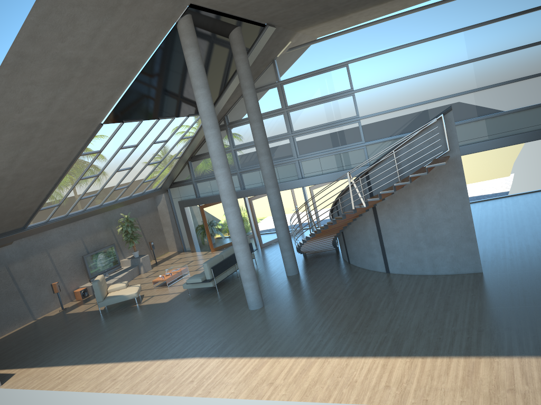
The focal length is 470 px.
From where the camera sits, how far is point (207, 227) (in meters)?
19.0

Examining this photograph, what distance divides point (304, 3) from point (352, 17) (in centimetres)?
365

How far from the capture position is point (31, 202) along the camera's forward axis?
13.0 meters

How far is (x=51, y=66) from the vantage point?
349 inches

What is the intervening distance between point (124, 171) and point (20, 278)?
4.71 m

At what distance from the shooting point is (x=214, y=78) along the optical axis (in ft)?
46.5

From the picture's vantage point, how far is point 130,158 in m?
15.0

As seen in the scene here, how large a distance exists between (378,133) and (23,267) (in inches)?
486

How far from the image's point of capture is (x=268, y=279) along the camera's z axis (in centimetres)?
1338

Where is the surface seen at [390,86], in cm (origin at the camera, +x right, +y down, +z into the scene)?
(387, -375, 1508)

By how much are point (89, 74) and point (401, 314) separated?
8.03 metres

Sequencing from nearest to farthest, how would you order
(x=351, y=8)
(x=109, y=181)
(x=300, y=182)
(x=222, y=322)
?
1. (x=222, y=322)
2. (x=351, y=8)
3. (x=109, y=181)
4. (x=300, y=182)

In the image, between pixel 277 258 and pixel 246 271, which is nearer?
pixel 246 271

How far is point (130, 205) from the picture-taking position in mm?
19743

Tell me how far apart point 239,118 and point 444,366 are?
12.5m

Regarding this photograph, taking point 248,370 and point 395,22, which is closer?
point 248,370

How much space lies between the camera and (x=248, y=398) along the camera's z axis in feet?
23.9

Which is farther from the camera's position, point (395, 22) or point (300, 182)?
point (300, 182)

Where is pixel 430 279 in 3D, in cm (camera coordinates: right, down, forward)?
(357, 171, 1043)

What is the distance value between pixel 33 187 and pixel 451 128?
34.3 ft

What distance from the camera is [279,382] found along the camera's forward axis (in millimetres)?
7552

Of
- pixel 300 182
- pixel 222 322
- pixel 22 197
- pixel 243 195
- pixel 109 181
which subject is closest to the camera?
pixel 222 322

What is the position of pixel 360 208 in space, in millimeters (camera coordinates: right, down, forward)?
(1958, 133, 10244)
